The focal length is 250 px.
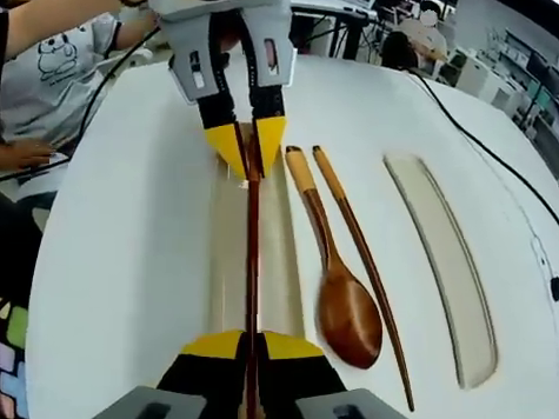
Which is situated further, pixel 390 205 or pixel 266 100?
pixel 390 205

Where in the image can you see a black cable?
(512,170)

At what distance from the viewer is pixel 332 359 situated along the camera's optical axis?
0.417 feet

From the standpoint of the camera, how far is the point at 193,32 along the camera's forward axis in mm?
125

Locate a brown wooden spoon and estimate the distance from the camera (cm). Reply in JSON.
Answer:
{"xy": [345, 308], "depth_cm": 13.3}

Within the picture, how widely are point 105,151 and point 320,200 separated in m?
0.22

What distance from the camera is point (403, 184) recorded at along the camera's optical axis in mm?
224

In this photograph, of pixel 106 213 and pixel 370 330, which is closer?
pixel 370 330

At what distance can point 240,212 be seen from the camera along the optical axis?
0.18 m

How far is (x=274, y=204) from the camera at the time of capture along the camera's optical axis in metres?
0.19

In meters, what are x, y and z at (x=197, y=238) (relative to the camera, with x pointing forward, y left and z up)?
(0.164, 0.057, -0.020)

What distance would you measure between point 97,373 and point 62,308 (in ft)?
0.18

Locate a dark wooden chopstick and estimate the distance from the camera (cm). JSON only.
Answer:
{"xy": [252, 255], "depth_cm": 15.8}

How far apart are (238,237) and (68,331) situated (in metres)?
0.14

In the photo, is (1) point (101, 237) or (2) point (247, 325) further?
(1) point (101, 237)

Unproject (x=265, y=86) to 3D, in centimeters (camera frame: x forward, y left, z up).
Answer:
(15.3, 0.8, 8.3)

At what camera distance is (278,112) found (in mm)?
162

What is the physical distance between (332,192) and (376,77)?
33.8 cm

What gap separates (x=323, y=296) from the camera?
0.14 metres

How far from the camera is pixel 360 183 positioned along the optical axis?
0.711ft
